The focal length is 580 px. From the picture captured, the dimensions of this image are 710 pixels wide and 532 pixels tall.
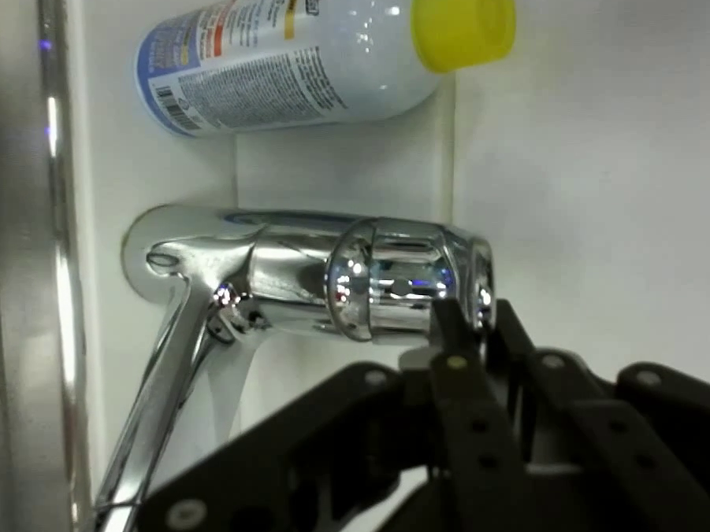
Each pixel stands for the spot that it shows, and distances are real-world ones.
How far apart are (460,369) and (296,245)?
0.146 metres

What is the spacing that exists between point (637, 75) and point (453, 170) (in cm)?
9.4

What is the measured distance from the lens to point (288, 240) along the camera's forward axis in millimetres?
262

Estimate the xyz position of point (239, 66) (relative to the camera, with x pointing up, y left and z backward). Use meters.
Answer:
(0.092, 0.053, -0.269)

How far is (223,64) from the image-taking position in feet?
0.904

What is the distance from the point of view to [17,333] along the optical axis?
13.68 inches

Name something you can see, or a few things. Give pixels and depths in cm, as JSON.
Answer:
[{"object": "yellow-capped spray can", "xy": [281, 64], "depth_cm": 25.3}, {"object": "chrome faucet", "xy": [297, 265], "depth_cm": 25.3}, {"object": "wall", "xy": [644, 186], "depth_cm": 24.9}]

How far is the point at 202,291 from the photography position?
0.275 meters

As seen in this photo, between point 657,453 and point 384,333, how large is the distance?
15.3 cm

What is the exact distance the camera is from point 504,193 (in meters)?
0.289

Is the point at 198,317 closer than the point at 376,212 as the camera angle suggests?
Yes

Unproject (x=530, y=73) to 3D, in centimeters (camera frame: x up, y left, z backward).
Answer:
(9.1, -8.3, -27.3)

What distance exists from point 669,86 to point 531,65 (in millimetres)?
61

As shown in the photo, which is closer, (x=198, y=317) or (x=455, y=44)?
(x=455, y=44)

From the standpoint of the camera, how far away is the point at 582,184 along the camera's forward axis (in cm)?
26.5

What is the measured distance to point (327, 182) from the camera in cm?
34.3

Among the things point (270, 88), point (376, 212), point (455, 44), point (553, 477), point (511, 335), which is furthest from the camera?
point (376, 212)

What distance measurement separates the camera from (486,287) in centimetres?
21.0
